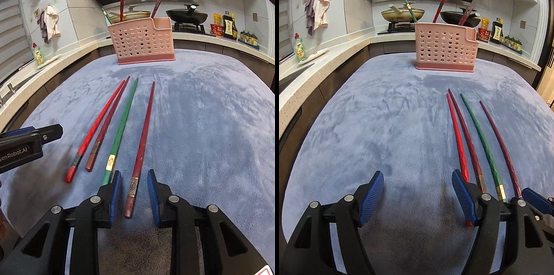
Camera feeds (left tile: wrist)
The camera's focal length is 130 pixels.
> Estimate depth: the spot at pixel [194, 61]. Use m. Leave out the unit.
0.319
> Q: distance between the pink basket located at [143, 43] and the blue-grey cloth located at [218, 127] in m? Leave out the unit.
0.316
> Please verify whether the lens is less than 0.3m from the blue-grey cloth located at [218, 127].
yep
